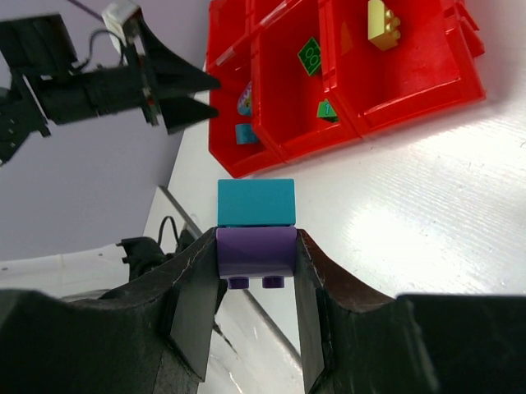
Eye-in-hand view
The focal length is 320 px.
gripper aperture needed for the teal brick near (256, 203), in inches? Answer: ~0.8 in
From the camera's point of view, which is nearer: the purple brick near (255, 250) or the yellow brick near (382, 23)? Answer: the purple brick
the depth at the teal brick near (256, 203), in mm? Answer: ~134 mm
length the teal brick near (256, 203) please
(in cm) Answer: ~3.2 cm
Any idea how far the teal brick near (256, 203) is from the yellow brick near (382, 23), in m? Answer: ~0.301 m
